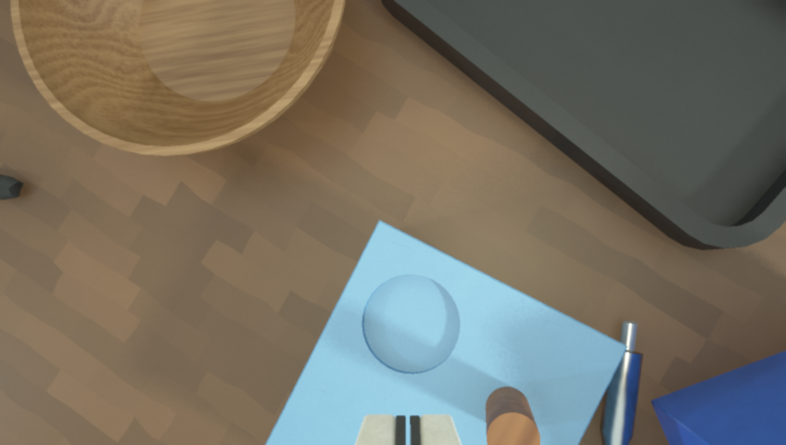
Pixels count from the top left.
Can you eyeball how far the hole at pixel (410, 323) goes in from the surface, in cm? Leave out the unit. 0.4
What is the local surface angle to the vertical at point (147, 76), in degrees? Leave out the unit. 47
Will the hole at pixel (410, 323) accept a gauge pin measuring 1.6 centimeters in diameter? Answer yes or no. yes
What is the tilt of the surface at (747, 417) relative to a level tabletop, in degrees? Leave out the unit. 90
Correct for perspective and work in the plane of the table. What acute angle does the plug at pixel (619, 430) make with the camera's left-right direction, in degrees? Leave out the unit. 82
